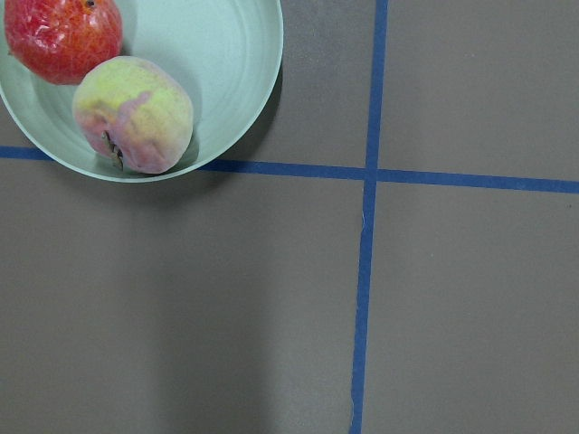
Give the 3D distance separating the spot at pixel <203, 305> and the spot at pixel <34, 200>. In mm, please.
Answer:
Around 168 mm
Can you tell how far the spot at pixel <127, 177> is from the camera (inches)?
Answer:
Around 12.8 in
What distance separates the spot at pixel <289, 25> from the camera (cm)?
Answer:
Around 35.4 cm
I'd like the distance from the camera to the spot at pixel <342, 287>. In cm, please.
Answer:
Around 35.0 cm
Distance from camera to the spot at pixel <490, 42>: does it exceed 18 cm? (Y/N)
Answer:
Y
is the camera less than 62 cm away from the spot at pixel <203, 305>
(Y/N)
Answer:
Y
